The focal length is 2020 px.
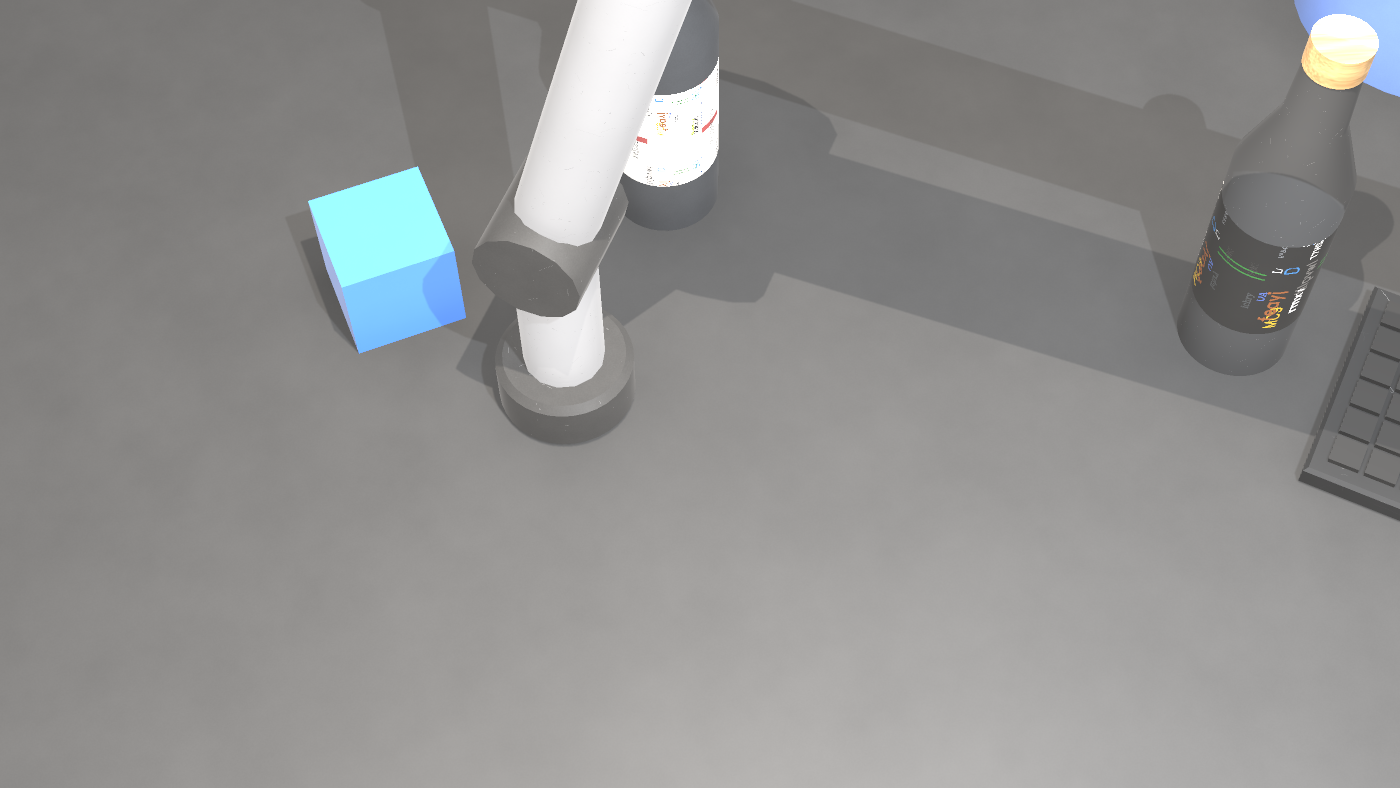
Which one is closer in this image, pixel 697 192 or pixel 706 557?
pixel 706 557

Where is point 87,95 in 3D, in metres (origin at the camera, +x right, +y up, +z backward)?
(-0.362, 0.177, -1.193)

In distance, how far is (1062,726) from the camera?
97.5 centimetres

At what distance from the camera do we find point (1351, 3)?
1.163 metres

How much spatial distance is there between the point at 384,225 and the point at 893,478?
299mm

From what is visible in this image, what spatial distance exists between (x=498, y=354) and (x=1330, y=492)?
1.433 ft

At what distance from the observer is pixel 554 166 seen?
0.883 m

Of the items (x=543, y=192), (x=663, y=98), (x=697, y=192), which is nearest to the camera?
(x=543, y=192)

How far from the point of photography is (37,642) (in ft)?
3.286

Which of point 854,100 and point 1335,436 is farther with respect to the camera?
point 854,100

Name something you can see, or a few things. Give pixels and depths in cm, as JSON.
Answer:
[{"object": "bottle", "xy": [1279, 209], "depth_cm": 96.7}]

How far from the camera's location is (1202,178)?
115.7 cm

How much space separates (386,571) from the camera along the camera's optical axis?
40.24 inches

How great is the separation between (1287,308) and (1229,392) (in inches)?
2.53

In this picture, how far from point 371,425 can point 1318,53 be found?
509mm

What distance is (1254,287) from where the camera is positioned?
101.8 cm

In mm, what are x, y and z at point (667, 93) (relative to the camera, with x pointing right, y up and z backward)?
(-17, 155, -1040)

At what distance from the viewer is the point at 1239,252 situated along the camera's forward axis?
3.296ft
